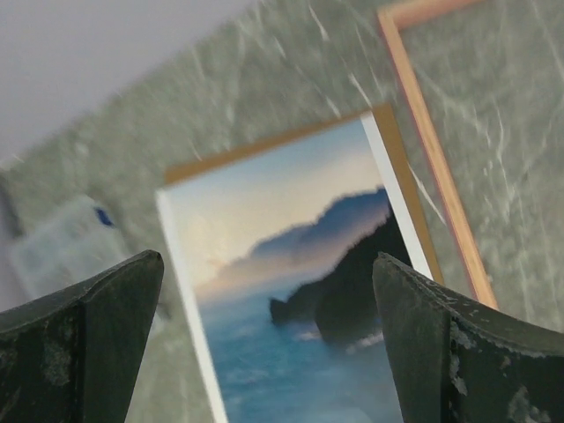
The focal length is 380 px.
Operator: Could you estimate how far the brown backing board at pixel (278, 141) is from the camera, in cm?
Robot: 48.4
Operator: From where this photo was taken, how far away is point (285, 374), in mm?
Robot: 450
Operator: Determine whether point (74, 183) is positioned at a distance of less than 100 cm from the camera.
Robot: yes
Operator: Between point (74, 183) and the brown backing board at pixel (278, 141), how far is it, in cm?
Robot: 29.9
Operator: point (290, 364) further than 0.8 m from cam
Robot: no
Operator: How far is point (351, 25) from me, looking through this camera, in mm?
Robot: 482
